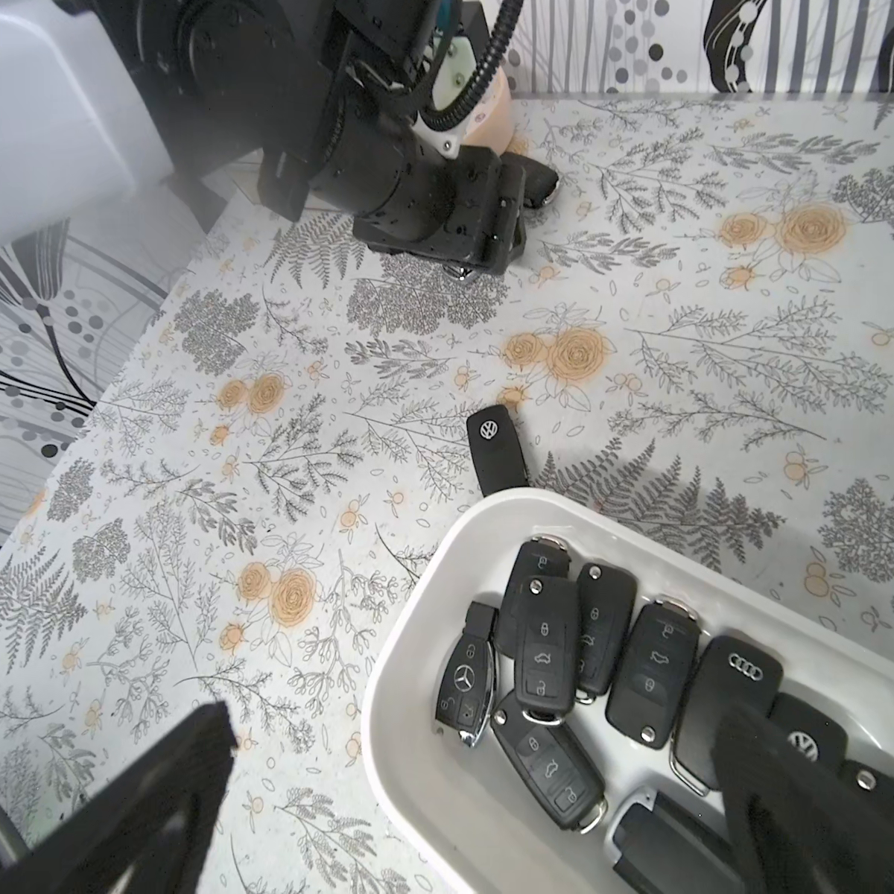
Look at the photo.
- Estimate the camera's range to the shallow white rectangular storage box near <451, 793>.
- 272 mm.
- Would the hand remain short of the black car key near <660, 650> following a 290 mm forward move along its axis?
- No.
- What would it take, sideways and vertically, for the arm to point at the shallow white rectangular storage box near <451, 793>?
- Left by 12 mm and down by 190 mm.
- Camera view: the black car key near <660, 650> left or right of the gripper?
- Right.
